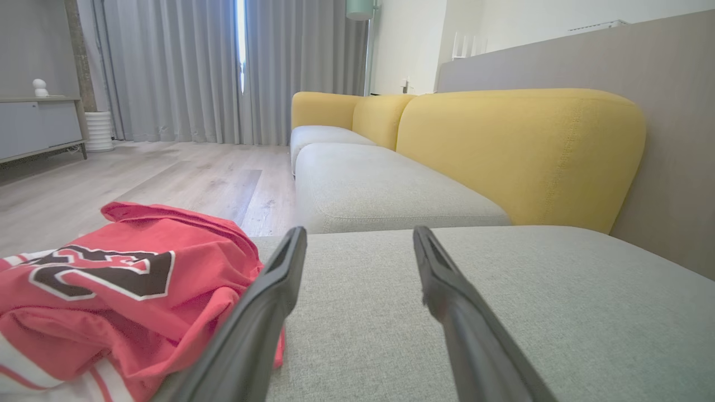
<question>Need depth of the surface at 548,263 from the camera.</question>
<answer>39 cm</answer>
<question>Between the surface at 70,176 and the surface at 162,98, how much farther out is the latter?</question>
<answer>131 cm</answer>
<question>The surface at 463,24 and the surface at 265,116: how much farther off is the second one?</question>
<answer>164 cm</answer>
